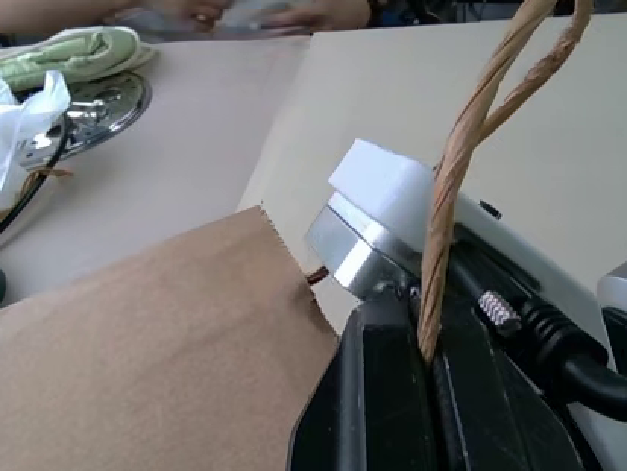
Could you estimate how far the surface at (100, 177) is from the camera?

47.3 centimeters.

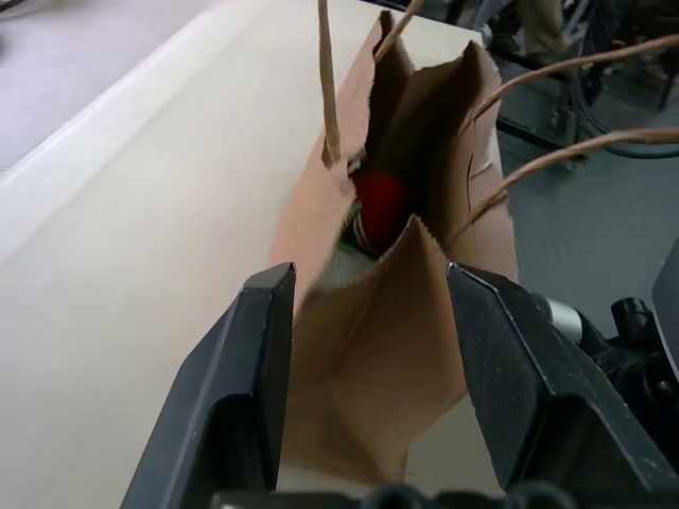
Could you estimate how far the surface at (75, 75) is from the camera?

38.5 centimeters.

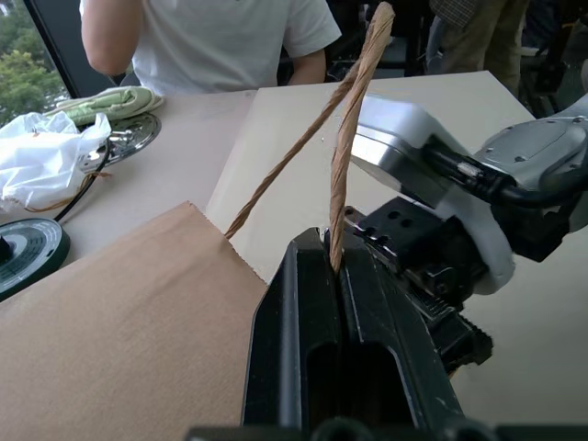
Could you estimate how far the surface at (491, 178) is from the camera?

12.2 centimeters.

